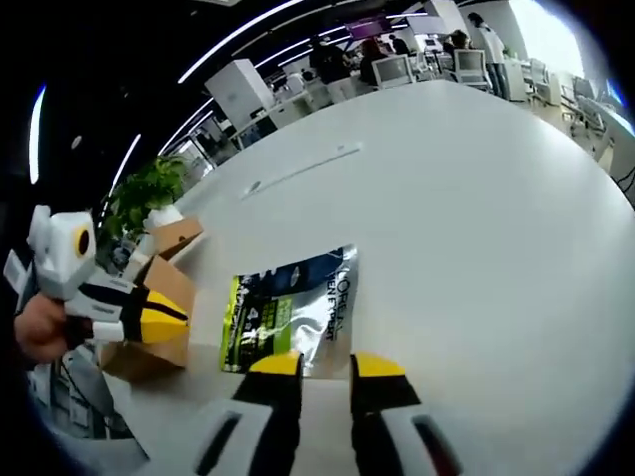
distance from camera to the spot at pixel (181, 230) (mm):
334
distance from camera to the spot at pixel (366, 313) (mm):
151
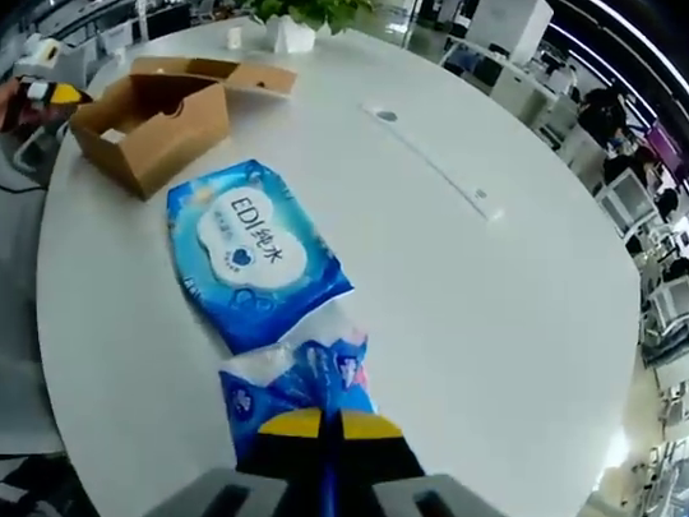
distance from camera to the larger blue wipes packet at (249, 254) (mm):
199
distance from camera to the white desk at (459, 299) (mm):
255
